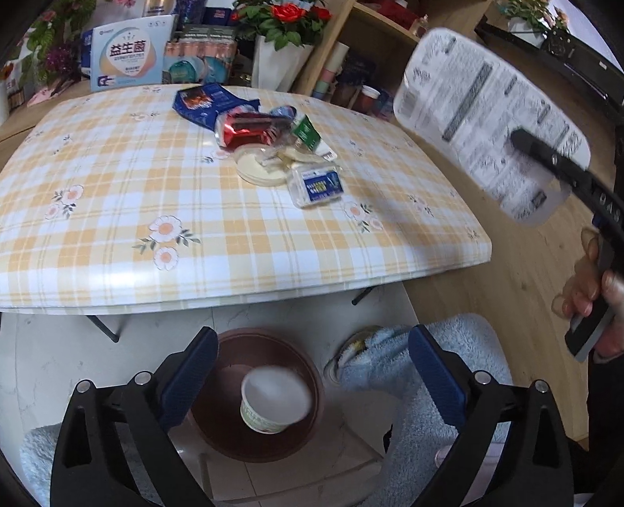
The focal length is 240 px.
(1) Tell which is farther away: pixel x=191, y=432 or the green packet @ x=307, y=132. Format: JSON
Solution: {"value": "pixel x=191, y=432"}
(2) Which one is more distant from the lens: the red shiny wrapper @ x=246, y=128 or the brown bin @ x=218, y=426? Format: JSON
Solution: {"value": "brown bin"}
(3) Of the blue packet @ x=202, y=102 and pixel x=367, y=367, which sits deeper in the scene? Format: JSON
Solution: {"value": "pixel x=367, y=367"}
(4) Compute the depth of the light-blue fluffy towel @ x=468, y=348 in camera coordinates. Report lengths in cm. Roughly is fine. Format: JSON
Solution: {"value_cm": 31}
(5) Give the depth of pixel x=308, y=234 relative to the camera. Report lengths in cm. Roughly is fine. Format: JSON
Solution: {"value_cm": 31}
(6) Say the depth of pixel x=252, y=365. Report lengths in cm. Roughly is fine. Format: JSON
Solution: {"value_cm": 58}
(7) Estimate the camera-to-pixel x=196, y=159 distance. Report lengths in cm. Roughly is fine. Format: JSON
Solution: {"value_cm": 31}
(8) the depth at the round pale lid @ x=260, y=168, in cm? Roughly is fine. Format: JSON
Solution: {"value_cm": 34}
